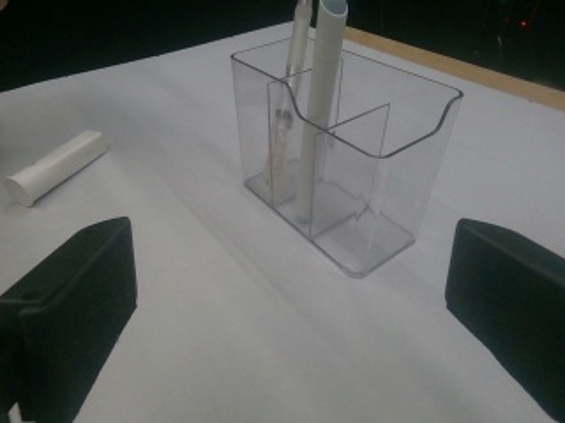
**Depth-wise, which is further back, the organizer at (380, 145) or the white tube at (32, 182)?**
the white tube

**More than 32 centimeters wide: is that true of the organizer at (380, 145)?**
no

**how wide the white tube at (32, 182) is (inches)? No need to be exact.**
1 inch

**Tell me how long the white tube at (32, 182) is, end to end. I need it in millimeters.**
89 millimeters

